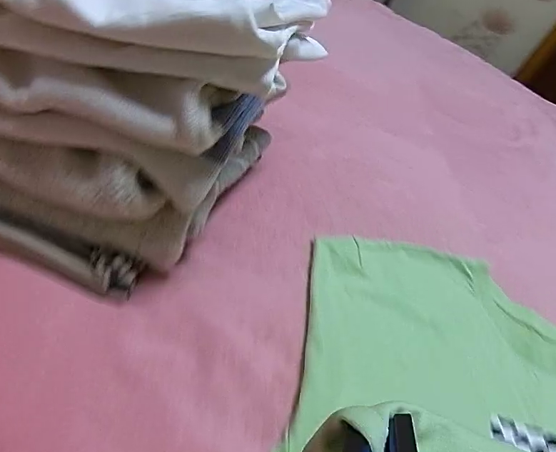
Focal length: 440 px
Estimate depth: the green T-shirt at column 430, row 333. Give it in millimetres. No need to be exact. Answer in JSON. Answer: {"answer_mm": 353}
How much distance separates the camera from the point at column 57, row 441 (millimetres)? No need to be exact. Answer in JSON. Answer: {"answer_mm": 214}
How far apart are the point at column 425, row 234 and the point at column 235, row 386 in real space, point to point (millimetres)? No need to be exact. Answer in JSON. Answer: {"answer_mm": 278}
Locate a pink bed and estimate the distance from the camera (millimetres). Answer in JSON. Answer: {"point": [16, 405], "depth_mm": 220}
